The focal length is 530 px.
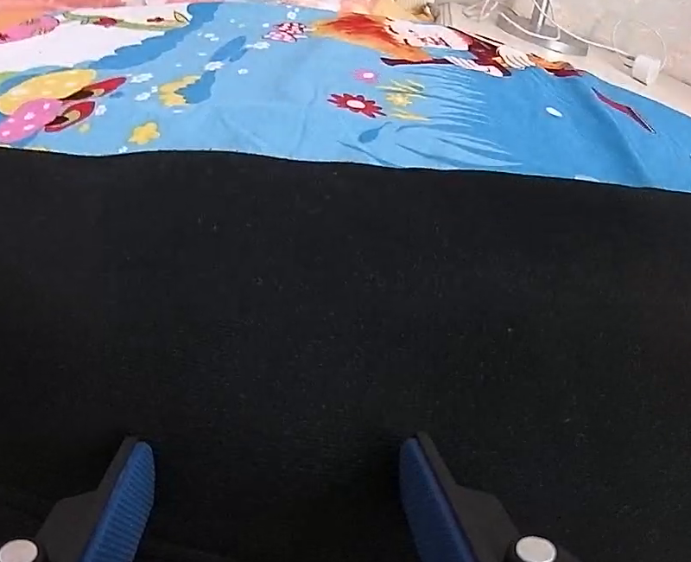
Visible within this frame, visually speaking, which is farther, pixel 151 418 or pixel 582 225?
pixel 582 225

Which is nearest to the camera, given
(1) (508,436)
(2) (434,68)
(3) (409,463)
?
(3) (409,463)

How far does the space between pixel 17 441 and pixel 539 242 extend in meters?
0.180

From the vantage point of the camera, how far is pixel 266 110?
0.957 ft

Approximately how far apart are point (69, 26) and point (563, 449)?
20.95 inches

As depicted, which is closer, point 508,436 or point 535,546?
point 535,546

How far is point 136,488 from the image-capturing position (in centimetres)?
9.7

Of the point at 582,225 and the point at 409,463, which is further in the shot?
the point at 582,225

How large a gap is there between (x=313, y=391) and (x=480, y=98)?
28.5cm

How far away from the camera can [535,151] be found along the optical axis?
0.975ft

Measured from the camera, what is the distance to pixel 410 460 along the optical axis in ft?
0.356

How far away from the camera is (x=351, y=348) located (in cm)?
14.4

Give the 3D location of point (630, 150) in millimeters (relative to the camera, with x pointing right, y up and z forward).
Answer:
(195, 90, 318)

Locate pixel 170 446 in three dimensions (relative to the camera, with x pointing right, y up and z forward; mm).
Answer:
(-41, -39, 117)

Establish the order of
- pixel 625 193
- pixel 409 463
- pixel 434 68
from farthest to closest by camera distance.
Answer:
pixel 434 68 → pixel 625 193 → pixel 409 463

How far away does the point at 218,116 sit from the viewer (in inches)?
11.22

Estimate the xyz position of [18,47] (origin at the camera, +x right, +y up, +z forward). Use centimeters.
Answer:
(-27.8, 21.4, 37.3)

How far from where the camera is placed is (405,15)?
692 millimetres

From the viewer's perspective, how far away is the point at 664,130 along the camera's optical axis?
405 millimetres

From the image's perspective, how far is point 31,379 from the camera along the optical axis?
0.121 meters

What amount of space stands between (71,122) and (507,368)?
0.889ft

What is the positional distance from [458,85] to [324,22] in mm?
162

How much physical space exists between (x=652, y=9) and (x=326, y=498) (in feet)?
3.286
